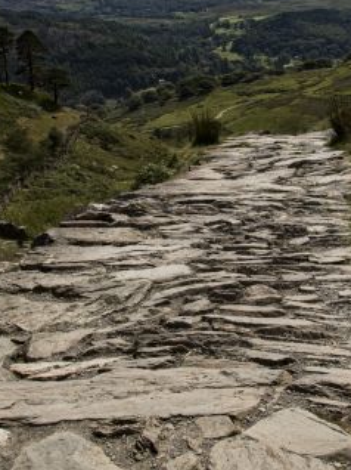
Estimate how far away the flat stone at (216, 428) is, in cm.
479.3
